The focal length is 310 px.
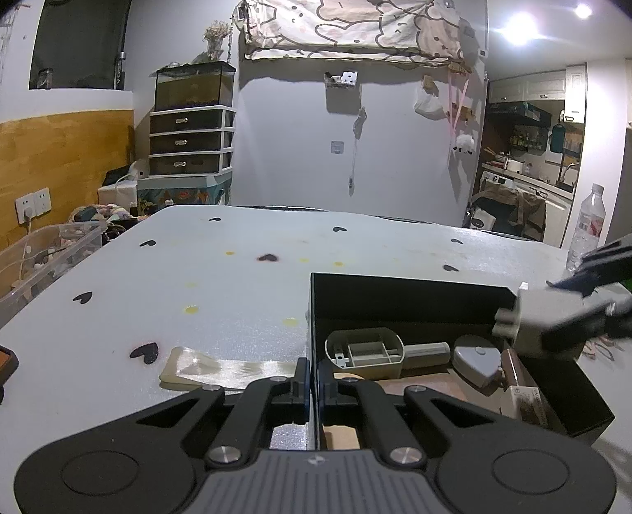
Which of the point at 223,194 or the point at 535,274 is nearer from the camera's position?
the point at 535,274

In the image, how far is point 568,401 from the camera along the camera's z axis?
0.508 feet

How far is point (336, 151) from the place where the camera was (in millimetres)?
1314

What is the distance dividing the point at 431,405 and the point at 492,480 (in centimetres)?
3.3

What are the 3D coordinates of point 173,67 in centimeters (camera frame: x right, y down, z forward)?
(-58.1, -80.9, 100.3)

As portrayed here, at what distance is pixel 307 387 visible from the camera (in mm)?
109

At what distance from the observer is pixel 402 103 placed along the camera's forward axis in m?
1.204

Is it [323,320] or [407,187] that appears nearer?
[323,320]

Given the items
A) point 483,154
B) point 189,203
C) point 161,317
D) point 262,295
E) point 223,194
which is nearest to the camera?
point 161,317

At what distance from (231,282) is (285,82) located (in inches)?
45.42

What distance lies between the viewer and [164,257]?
1.387 feet

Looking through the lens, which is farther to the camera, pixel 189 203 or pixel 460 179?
pixel 460 179

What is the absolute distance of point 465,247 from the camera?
0.579 meters

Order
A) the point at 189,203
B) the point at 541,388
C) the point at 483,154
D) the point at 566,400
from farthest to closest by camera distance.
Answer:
the point at 483,154
the point at 189,203
the point at 541,388
the point at 566,400

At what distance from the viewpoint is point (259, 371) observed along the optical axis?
231mm

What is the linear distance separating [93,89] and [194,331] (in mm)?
1317

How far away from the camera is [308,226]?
592 mm

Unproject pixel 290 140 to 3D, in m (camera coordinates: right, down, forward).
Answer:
(-0.111, -0.522, 1.303)

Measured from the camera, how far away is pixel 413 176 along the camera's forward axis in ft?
4.352

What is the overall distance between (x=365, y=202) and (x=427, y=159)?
0.354m

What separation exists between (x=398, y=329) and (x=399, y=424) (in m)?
0.207

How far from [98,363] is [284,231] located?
0.399 meters

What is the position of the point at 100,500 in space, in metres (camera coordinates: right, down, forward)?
(-0.040, 0.043, 0.032)
